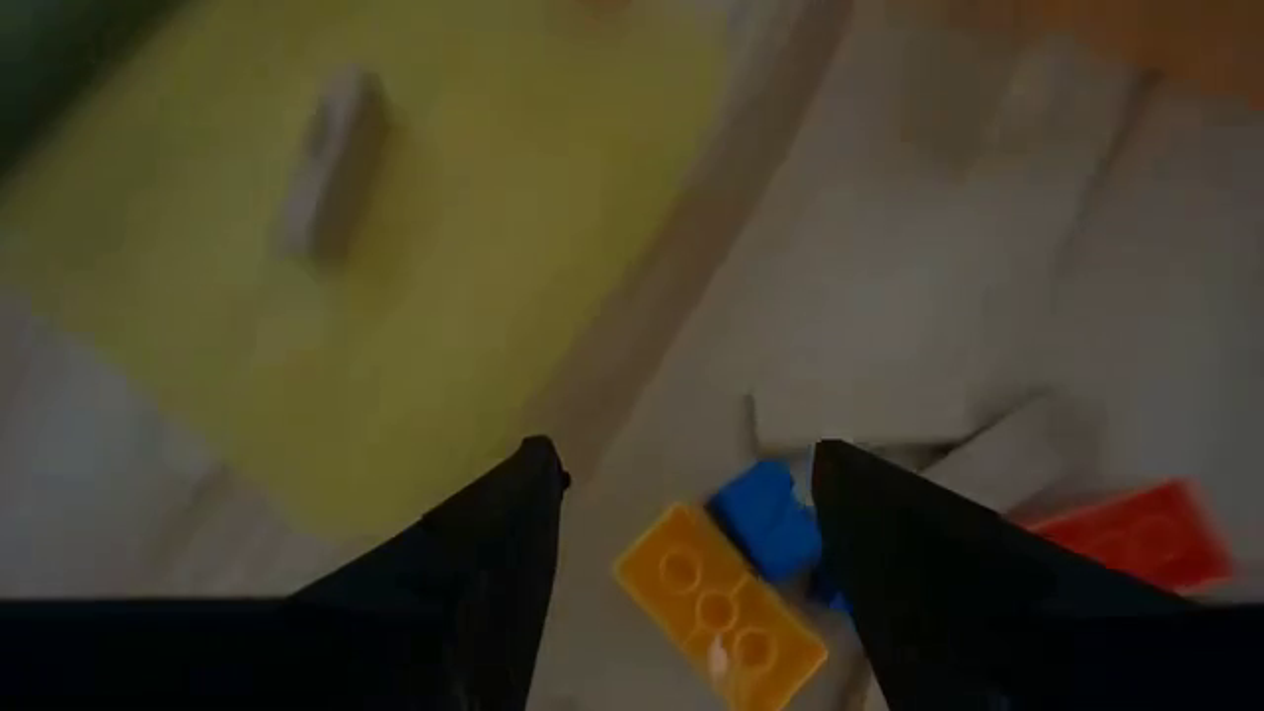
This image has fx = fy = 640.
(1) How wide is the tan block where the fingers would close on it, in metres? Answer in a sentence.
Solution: The width of the tan block is 0.028 meters.
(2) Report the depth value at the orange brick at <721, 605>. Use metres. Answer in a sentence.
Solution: Seen from the camera, the orange brick at <721, 605> lies at a depth of 0.194 meters.
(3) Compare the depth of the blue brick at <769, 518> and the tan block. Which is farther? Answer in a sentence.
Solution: Of the blue brick at <769, 518> and the tan block, the one sitting further away is the tan block.
